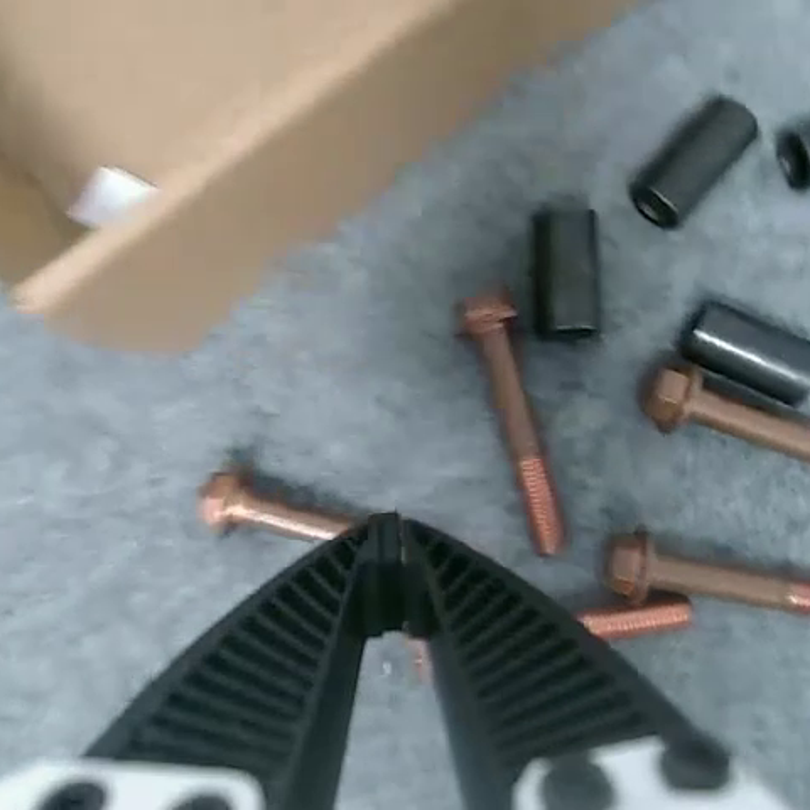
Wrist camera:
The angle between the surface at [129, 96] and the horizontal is 1 deg.
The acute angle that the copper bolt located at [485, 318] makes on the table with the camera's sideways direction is 77 deg.
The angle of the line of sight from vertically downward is 8 deg.
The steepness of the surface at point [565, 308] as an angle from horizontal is 15 deg.
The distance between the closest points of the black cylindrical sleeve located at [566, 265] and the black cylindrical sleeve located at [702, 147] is 0.012 m.
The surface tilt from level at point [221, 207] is 90 deg.
